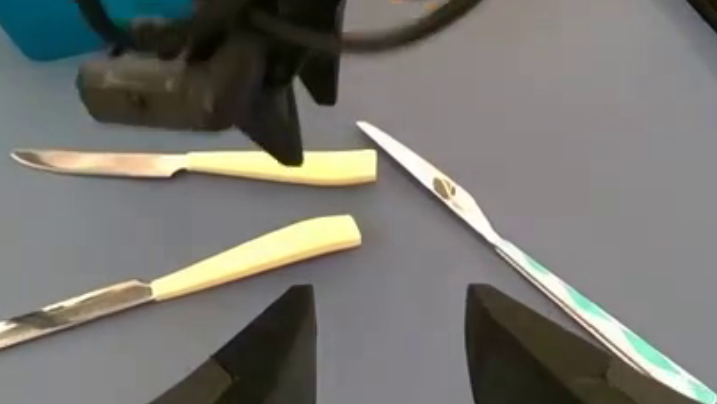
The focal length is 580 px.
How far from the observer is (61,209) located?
317 mm

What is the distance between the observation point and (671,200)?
1.095 ft

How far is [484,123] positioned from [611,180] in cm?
8.0

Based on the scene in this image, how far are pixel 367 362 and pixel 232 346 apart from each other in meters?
0.20

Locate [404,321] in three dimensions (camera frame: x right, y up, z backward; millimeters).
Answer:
(23, -59, -286)

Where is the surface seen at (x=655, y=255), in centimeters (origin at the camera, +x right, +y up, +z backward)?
(15.8, -2.9, -31.3)

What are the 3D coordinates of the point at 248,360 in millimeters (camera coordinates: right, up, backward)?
(-14, -20, -74)

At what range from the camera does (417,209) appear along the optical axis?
0.32 meters

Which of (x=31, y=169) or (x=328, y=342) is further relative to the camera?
(x=31, y=169)

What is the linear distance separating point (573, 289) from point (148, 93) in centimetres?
22.8

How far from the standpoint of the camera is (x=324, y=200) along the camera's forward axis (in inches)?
12.83

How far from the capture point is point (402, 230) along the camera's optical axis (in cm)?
31.6

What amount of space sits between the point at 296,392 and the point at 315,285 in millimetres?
219

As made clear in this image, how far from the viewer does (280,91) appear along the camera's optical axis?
0.23m

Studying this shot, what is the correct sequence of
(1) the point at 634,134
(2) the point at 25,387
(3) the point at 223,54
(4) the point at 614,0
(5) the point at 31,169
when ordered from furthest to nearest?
(4) the point at 614,0 → (1) the point at 634,134 → (5) the point at 31,169 → (2) the point at 25,387 → (3) the point at 223,54

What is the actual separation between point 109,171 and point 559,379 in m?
0.31

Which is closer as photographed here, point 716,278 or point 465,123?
point 716,278

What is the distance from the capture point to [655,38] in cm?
41.1

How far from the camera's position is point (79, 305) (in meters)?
0.28

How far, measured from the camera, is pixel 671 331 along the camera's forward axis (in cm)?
28.8

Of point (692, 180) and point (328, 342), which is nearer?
point (328, 342)

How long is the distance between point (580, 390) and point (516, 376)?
0.050 ft

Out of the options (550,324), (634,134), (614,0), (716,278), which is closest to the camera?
(550,324)
